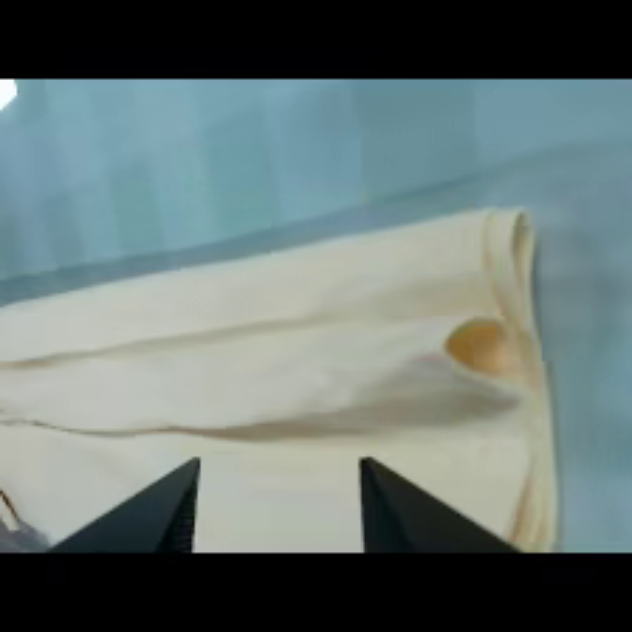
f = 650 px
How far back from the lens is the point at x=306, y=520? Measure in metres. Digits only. 0.266
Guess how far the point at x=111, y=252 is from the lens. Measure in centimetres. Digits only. 32.5
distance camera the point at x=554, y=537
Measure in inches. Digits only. 7.4
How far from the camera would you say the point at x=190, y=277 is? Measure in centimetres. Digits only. 28.0
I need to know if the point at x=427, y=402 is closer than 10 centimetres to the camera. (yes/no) No.
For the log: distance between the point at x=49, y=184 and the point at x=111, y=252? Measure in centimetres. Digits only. 6.5
